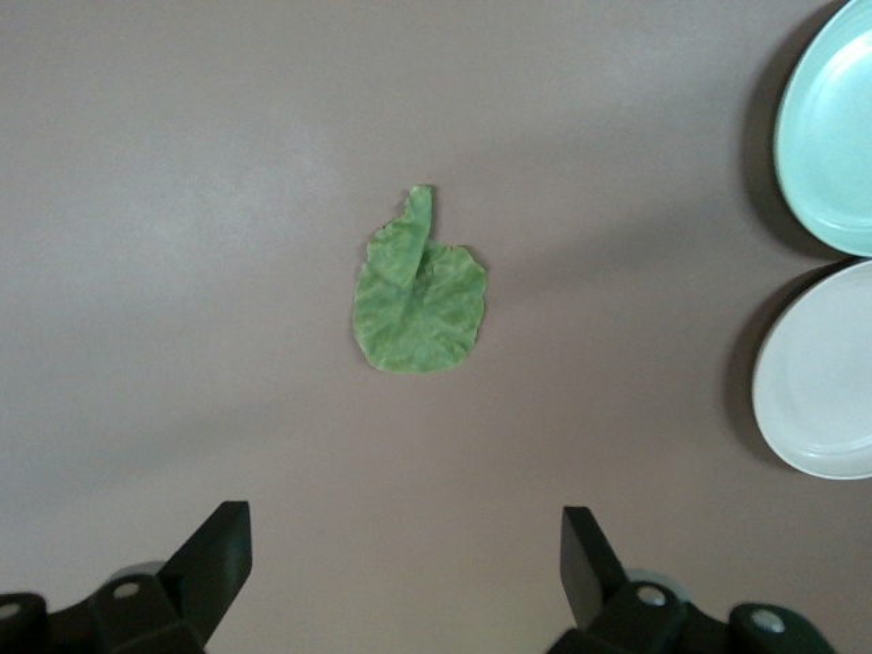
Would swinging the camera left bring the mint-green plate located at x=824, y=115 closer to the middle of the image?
No

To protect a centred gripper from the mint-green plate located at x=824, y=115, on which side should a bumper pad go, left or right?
Right

